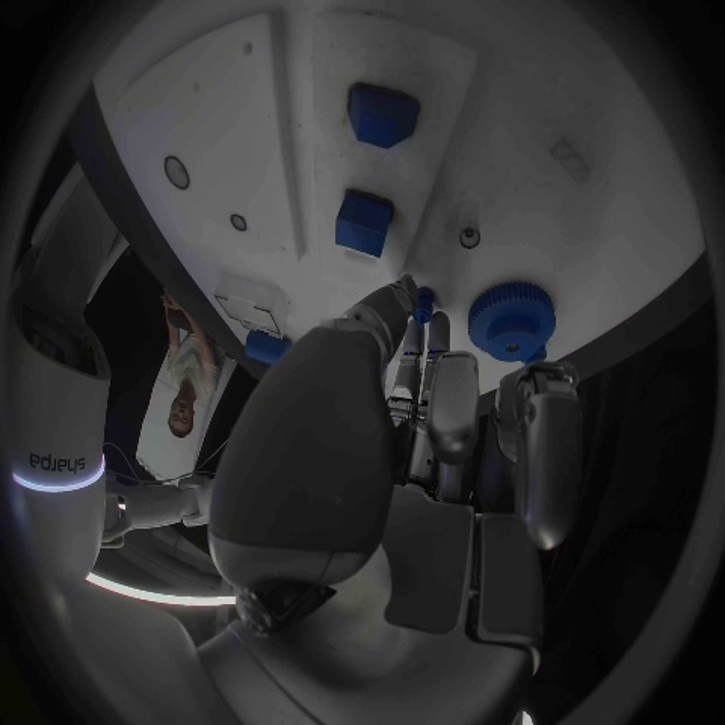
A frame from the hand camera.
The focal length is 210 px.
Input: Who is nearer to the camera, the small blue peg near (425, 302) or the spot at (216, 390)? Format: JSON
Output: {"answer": "small blue peg near (425, 302)"}
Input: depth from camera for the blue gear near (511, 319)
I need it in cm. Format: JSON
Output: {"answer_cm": 10.8}
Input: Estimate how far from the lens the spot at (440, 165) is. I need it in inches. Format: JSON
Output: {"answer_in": 2.5}
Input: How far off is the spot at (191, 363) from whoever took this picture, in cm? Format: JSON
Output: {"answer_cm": 107.7}
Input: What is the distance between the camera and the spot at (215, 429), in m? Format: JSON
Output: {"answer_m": 1.207}
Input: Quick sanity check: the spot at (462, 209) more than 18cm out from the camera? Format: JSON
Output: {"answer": false}
